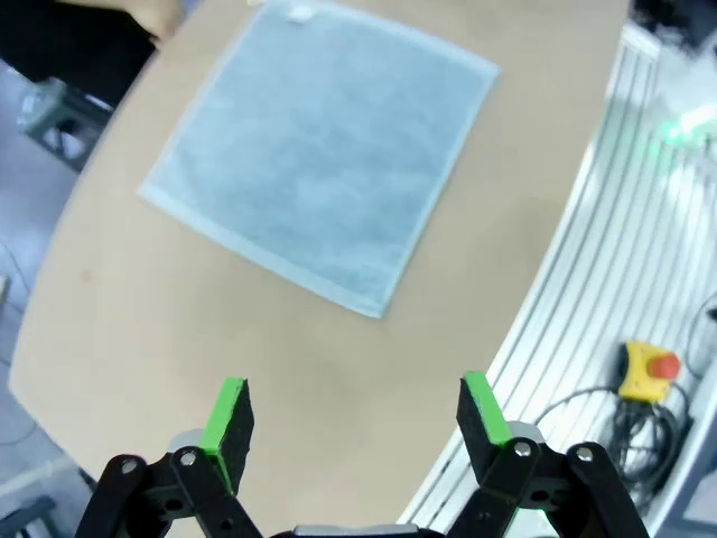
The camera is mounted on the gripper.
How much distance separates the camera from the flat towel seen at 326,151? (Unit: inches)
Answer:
17.5 in
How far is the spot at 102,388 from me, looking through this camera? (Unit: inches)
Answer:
17.5 in
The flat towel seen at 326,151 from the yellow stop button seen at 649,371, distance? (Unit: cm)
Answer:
51.3 cm
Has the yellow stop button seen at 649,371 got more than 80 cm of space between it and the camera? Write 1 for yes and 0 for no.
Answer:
0
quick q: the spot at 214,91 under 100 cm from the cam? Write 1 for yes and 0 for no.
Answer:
1
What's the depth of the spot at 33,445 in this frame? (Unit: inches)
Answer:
53.9 in
